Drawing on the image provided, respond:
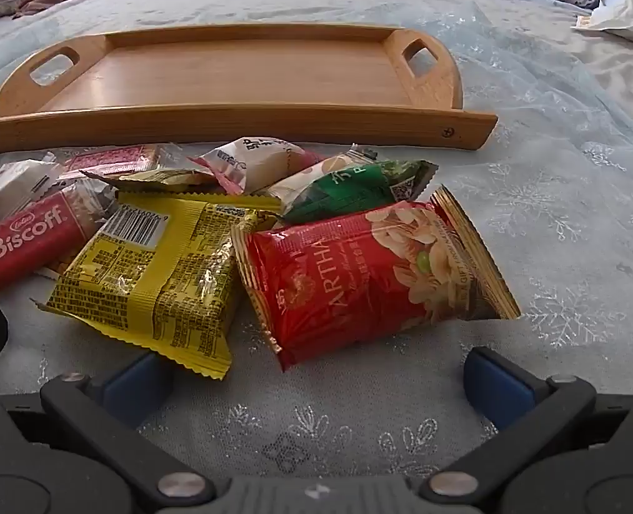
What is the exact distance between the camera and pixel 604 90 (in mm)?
421

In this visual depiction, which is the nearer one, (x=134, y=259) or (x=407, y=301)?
(x=407, y=301)

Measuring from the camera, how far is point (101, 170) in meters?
0.231

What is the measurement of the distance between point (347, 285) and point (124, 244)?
0.089 m

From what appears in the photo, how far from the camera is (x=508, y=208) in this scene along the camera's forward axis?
0.223m

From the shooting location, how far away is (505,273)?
0.184m

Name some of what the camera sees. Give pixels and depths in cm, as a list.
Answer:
- bare oblong wooden tray [232, 78]: 35.6 cm

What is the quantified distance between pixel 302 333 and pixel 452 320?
6.1 cm

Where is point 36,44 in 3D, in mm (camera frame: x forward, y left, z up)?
(511, 389, 291)

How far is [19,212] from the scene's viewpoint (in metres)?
0.183

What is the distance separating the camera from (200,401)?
13.7 centimetres

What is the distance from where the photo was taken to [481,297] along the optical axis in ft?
0.477

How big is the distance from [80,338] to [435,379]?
0.410ft

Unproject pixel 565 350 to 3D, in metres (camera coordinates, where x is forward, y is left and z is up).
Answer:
(0.147, -0.088, -0.034)

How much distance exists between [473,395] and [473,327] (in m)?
0.035

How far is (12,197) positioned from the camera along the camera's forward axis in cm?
19.5

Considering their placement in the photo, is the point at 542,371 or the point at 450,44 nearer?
the point at 542,371

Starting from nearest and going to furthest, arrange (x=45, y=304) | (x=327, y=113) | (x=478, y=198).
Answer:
1. (x=45, y=304)
2. (x=478, y=198)
3. (x=327, y=113)
